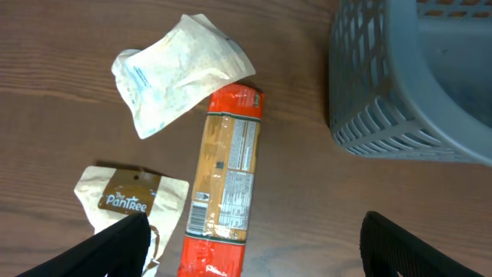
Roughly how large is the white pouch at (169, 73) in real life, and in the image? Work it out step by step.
Real size: about 19.7 cm
Endpoints: (125, 100), (228, 38)
Apparent size = sqrt((228 - 125)^2 + (100 - 38)^2) = 120 px
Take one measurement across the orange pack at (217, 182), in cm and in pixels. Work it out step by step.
Real size: about 8.4 cm
Endpoints: (195, 178), (251, 188)
Apparent size = sqrt((251 - 195)^2 + (188 - 178)^2) = 57 px
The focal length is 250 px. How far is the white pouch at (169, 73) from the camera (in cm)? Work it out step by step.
Distance from the camera = focal length * real size / apparent size = 250 * 19.7 / 120 = 41.0 cm
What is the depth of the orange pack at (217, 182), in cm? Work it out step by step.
Distance from the camera = focal length * real size / apparent size = 250 * 8.4 / 57 = 36.8 cm
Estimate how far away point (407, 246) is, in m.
0.07
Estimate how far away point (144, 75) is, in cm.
37.6
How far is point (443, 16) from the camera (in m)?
0.40
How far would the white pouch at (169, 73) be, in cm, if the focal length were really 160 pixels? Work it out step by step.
Distance from the camera = focal length * real size / apparent size = 160 * 19.7 / 120 = 26.3 cm
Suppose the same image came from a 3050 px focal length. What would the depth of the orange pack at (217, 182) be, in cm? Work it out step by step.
Distance from the camera = focal length * real size / apparent size = 3050 * 8.4 / 57 = 449.5 cm
